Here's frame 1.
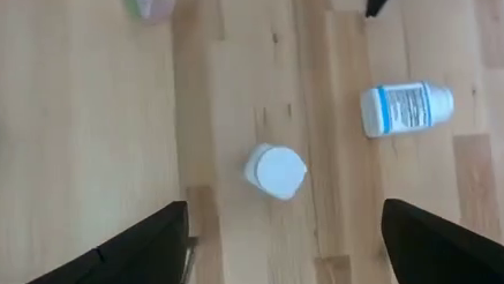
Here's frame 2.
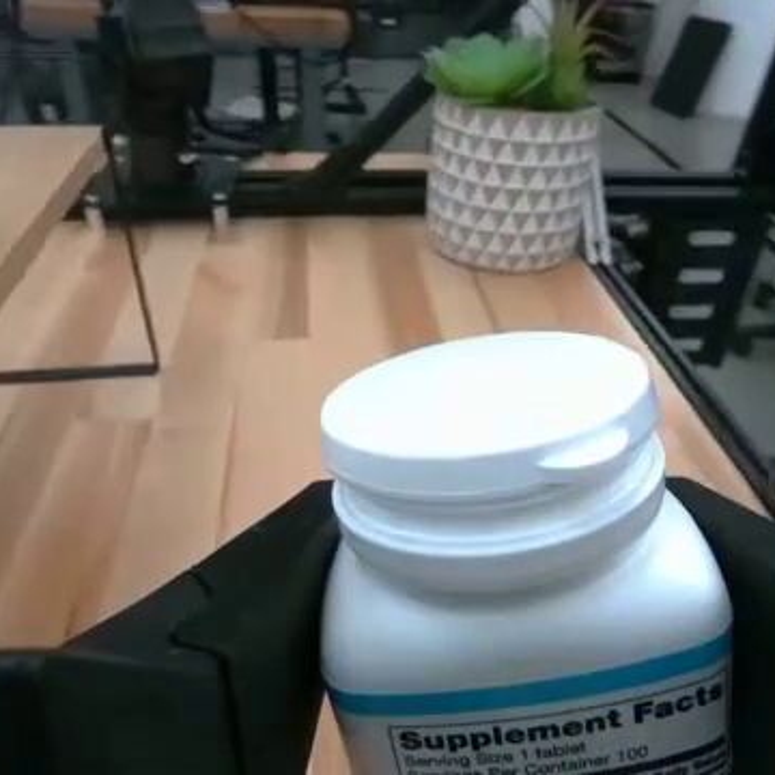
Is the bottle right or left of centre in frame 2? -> right
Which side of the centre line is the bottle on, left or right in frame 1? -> right
